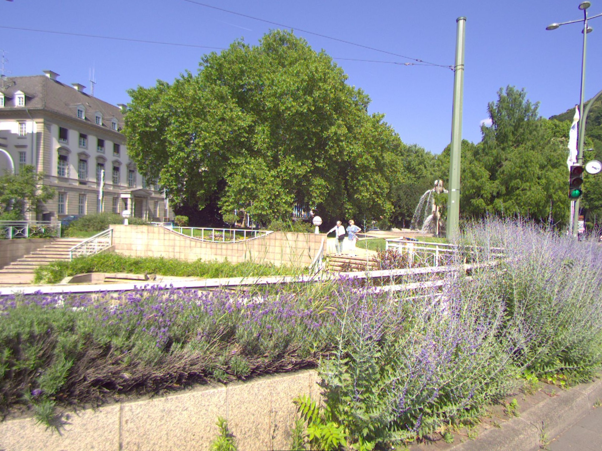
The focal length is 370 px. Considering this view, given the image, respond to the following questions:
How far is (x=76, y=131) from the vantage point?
52.1 m

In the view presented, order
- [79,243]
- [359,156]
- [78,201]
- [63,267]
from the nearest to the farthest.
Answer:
[63,267], [79,243], [359,156], [78,201]

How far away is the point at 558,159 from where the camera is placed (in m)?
38.0

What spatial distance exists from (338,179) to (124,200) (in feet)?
146

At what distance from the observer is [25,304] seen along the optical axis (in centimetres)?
1436

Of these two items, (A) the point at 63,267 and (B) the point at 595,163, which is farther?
(B) the point at 595,163

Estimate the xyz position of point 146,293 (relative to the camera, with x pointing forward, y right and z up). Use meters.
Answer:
(14.45, -5.97, -2.54)

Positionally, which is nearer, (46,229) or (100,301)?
(100,301)

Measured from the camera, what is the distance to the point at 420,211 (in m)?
71.8

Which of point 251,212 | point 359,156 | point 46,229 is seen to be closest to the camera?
point 46,229

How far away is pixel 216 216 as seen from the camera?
1899 inches

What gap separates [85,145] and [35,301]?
46.1m

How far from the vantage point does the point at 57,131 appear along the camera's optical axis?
49.0m

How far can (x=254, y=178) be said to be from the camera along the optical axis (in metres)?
29.6

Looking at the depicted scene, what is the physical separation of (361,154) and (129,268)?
2334 cm

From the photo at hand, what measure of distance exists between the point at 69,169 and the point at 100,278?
41.2m

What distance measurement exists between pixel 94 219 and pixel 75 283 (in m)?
10.5

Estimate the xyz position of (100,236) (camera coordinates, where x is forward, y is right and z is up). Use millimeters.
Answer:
(23171, -12416, -661)

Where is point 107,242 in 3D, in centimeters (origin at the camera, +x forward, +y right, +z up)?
(2036, -1055, -90)

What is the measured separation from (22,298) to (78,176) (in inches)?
1753

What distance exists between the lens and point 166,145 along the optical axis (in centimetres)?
3454

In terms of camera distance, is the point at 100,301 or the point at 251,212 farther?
the point at 251,212

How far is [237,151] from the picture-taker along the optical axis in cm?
3405
